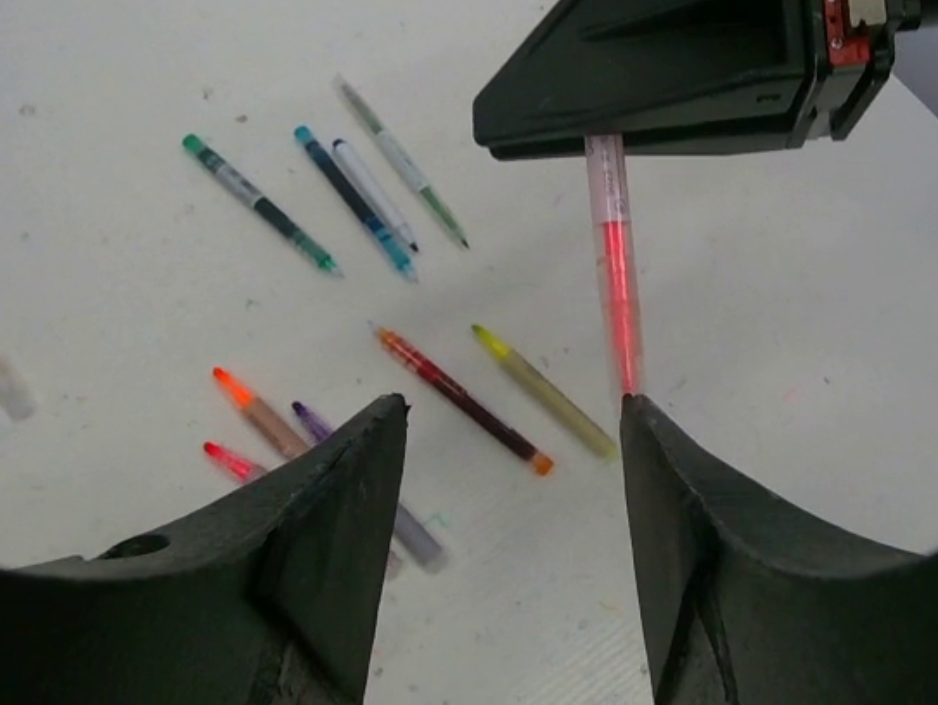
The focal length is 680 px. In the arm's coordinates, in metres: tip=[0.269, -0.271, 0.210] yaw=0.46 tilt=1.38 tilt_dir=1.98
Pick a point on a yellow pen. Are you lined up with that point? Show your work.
Yellow pen: at (506, 357)
Going straight down, the gripper lands at: (429, 556)
Offset right in the image ~ 0.032 m
Offset up in the image ~ 0.105 m
Image right, in the arm's axes = (cos(yaw), sin(yaw)) = (cos(0.46), sin(0.46)) = (0.896, 0.444)
Image up, in the arm's axes = (-sin(yaw), cos(yaw)) = (-0.444, 0.896)
Move = offset right * image right + offset up * image up = 0.032 * (0.896, 0.444) + 0.105 * (-0.444, 0.896) = (-0.018, 0.108) m
New position = tip + move = (0.269, -0.271) + (-0.018, 0.108) = (0.251, -0.163) m
Length of the move = sqrt((-0.018)**2 + 0.108**2) = 0.109 m
Lined up (within 0.02 m)? 0.109 >= 0.02, so no
